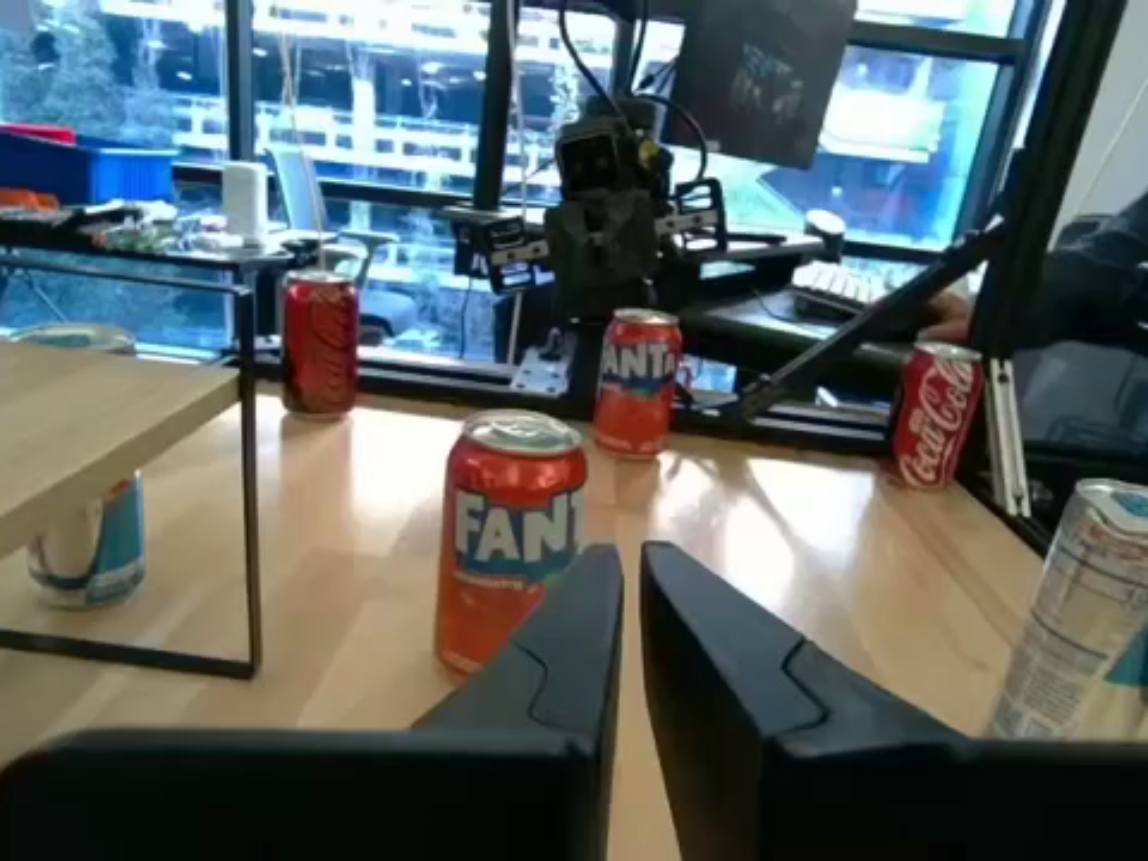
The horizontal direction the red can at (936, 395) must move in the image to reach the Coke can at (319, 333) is left.
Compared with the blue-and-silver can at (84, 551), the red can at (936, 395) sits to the right in the photo.
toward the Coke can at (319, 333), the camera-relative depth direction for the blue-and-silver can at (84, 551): farther
